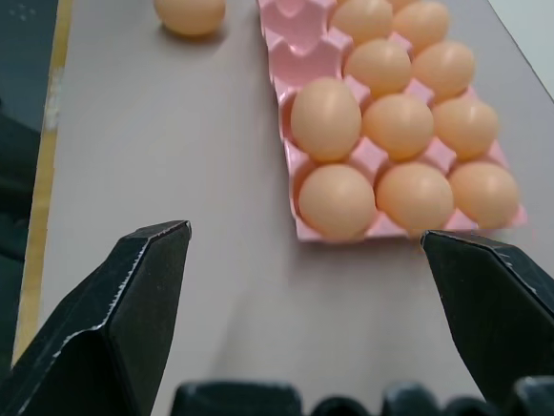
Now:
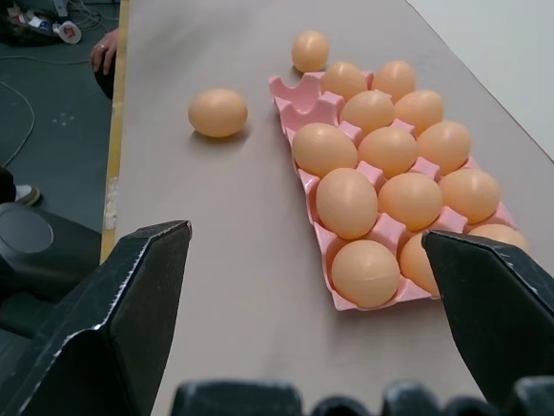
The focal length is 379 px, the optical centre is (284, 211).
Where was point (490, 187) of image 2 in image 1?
[488, 121]
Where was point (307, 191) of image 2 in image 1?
[281, 104]
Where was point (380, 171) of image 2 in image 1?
[368, 90]
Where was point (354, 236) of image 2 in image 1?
[329, 159]
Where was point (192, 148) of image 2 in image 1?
[156, 45]
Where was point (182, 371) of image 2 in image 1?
hidden
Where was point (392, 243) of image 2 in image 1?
[370, 171]
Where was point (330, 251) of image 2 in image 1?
[299, 174]
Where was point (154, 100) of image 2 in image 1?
out of view
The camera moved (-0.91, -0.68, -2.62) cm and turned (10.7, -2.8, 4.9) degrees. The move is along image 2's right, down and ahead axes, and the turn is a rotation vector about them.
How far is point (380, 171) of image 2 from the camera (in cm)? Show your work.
Same point in image 1: (368, 90)
Lens distortion: small
With the camera's turn undone = (368, 90) rotated by (-10.7, 2.8, -4.9) degrees = (376, 156)
Parallax in y = 156 - 171 = -15 px
Pixels from centre = 156 - 211 = -55 px
Depth = (focal length * move down - pixels from centre * move ahead) / parallax = (379 * (-0.68) - (-55) * (-2.62)) / (-15) = (-257.72 - 144.1) / (-15) = -401.82 / (-15) = 26.8 cm
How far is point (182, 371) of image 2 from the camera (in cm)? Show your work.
Same point in image 1: hidden, so can't triangulate
Estimated depth ≈ 20.1 cm
